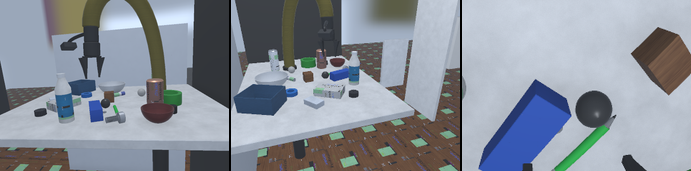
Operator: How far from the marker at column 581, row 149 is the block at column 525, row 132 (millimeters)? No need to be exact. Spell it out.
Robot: ninety-two millimetres
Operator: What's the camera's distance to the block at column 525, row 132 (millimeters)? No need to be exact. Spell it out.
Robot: two hundred fifty-two millimetres
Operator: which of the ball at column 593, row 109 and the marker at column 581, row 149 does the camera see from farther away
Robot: the marker
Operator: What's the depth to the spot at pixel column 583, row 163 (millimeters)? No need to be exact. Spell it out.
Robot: three hundred thirty-seven millimetres
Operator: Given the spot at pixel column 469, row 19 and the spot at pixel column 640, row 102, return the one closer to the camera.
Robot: the spot at pixel column 469, row 19
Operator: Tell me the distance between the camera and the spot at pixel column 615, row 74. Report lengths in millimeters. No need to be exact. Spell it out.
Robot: two hundred ninety-three millimetres
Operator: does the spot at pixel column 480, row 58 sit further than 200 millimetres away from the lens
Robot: yep
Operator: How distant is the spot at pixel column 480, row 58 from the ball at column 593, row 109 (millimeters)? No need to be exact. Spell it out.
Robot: one hundred thirty-eight millimetres
